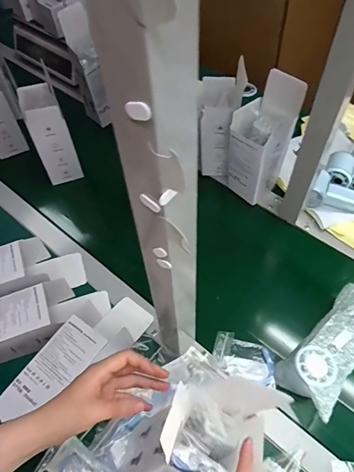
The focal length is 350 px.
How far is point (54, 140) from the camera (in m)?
0.70
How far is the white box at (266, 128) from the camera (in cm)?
65.6
